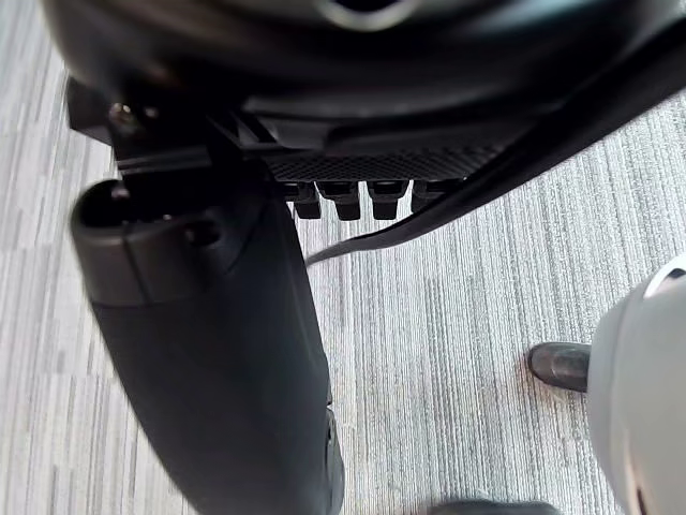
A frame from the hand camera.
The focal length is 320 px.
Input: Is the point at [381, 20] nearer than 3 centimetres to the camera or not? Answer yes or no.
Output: no
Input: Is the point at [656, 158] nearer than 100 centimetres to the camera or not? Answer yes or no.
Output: yes
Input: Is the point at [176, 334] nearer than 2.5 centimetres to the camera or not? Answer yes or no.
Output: no
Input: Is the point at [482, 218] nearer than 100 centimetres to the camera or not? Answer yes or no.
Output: yes
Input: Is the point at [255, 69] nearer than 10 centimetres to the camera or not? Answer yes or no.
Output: yes
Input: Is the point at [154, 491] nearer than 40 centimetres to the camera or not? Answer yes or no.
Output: no
